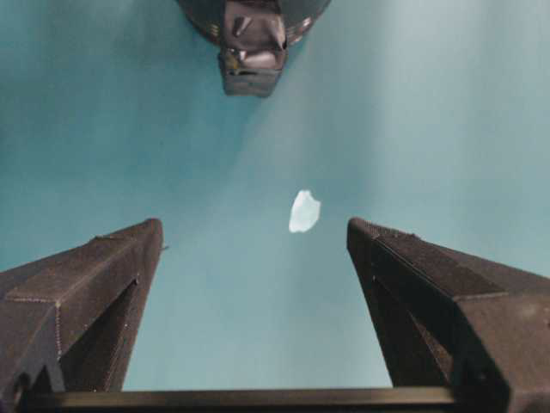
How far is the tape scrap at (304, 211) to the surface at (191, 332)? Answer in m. 0.071m.
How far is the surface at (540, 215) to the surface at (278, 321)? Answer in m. 0.127m.
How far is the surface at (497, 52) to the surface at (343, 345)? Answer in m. 0.149m.
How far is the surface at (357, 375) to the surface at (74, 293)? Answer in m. 0.165m.
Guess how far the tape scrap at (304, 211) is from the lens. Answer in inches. 9.4in.
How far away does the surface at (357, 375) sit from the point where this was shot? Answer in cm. 23.4cm.
